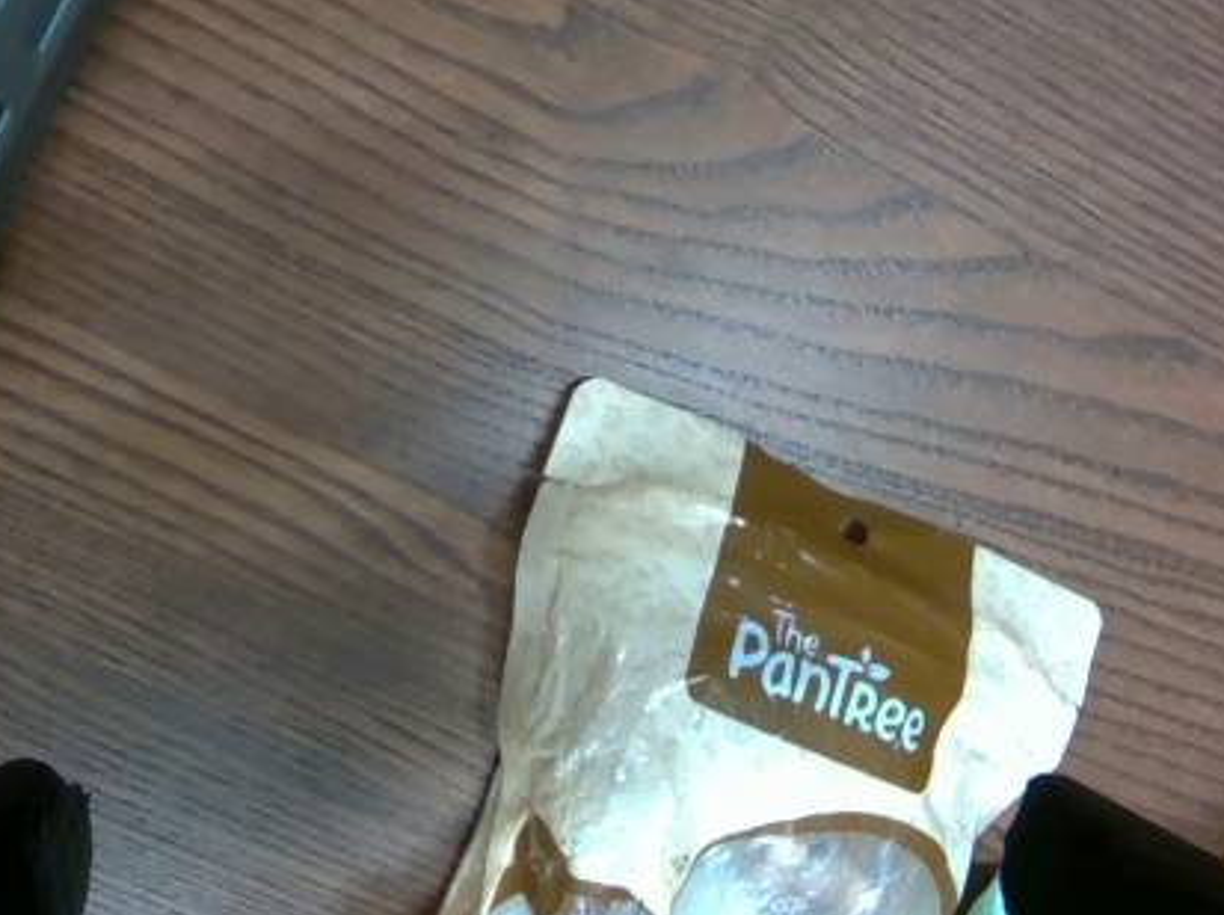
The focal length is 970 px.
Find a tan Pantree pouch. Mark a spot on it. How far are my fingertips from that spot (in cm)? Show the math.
Where the fingertips would meet: at (522, 819), depth ≈ 9.5 cm
Tan Pantree pouch: at (798, 670), depth ≈ 21.4 cm
Forward = object depth − fingertip depth = 21.4 − 9.5 = 11.9 cm
Right of the fingertips ≈ 6.0 cm
Down from the fingertips ≈ 0.9 cm
Straight-line distance = √(forward² + right² + down²) = √(11.9² + 6.0² + 0.9²) = 13.4 cm
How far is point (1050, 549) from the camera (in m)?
0.25
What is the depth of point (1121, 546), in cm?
25.4
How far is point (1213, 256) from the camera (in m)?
0.25
